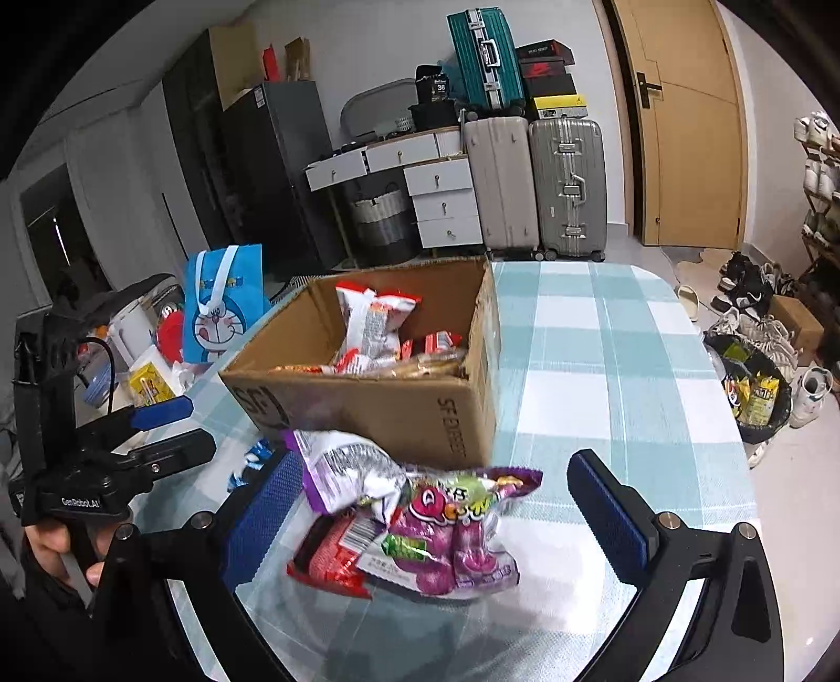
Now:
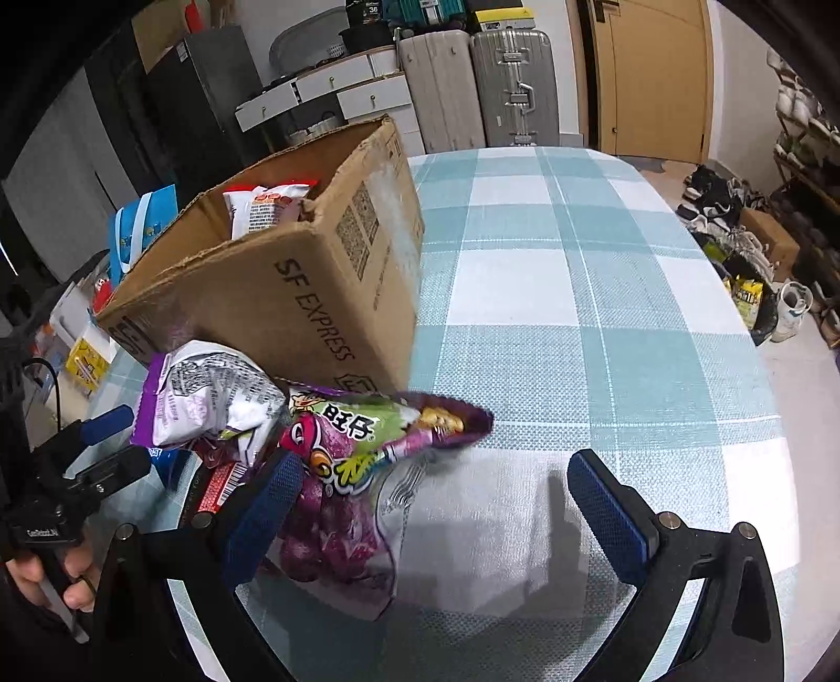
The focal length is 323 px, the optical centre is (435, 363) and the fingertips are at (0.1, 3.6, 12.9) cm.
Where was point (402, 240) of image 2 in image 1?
[493, 367]
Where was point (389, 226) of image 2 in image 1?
[489, 358]
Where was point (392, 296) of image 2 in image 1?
[488, 412]
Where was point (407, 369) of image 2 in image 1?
[490, 461]
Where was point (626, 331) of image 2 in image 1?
[644, 443]
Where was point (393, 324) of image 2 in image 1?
[488, 433]
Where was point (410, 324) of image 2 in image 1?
[493, 429]
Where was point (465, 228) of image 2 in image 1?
[531, 349]
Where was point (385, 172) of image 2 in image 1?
[488, 316]
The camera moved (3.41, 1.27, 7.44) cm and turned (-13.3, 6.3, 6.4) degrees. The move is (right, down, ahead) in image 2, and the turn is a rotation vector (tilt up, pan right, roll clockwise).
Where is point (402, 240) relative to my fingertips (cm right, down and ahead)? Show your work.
Match in image 1: (493, 367)
Lens distortion: small
With the camera's turn undone = (493, 367) rotated by (13.3, -6.3, -6.4) degrees = (454, 287)
Parallax in x = 454 − 402 = 52 px
Pixels from centre = 454 − 435 = 19 px
Depth = (focal length × move right − pixels from centre × move ahead) ÷ parallax = (323 × 3.41 − 19 × 7.44) ÷ 52 = (1101.43 − 141.36) ÷ 52 = 960.07 ÷ 52 = 18.5 cm
Right of the camera ≈ -2.0 cm
Down from the camera ≈ -7.4 cm
From the fingertips = (right, down, depth) − fingertips = (-2.0, -7.4, 18.5) − (0.1, 3.6, 12.9) = (-2.1, -11.0, 5.6) cm
Between the fingers? no
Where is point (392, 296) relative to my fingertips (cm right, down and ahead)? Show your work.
Match in image 1: (488, 412)
Lens distortion: small
With the camera's turn undone = (488, 412) rotated by (13.3, -6.3, -6.4) degrees = (453, 332)
Parallax in x = 453 − 392 = 61 px
Pixels from centre = 453 − 435 = 18 px
Depth = (focal length × move right − pixels from centre × move ahead) ÷ parallax = (323 × 3.41 − 18 × 7.44) ÷ 61 = (1101.43 − 133.92) ÷ 61 = 967.51 ÷ 61 = 15.9 cm
Right of the camera = (x − centre x) × depth ÷ focal length = (392 − 435) × 15.9 ÷ 323 = -2.1 cm
Down from the camera = (y − centre y) × depth ÷ focal length = (296 − 363) × 15.9 ÷ 323 = -3.3 cm
From the fingertips = (right, down, depth) − fingertips = (-2.1, -3.3, 15.9) − (0.1, 3.6, 12.9) = (-2.2, -6.9, 3.0) cm
Between the fingers? no
